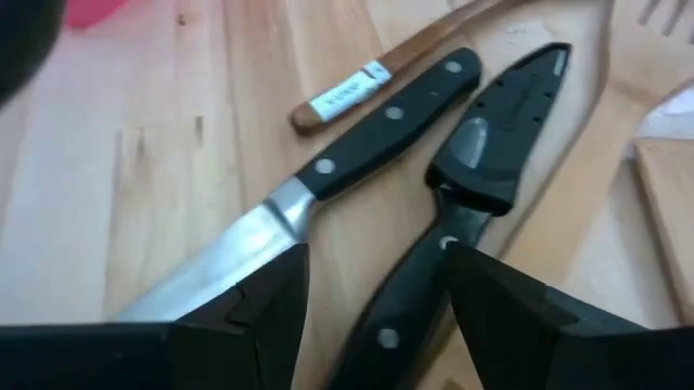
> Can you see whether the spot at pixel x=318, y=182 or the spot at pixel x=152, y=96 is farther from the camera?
The spot at pixel x=152, y=96
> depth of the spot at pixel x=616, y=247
0.130 m
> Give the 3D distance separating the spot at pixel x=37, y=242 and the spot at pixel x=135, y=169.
0.045 m
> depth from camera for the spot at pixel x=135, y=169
0.151 m
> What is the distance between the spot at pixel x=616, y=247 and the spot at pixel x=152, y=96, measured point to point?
0.211 m
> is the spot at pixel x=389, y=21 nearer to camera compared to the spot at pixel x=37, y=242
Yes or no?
No
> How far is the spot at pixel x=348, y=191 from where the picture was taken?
0.144 m
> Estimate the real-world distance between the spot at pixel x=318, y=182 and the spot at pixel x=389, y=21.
0.112 m
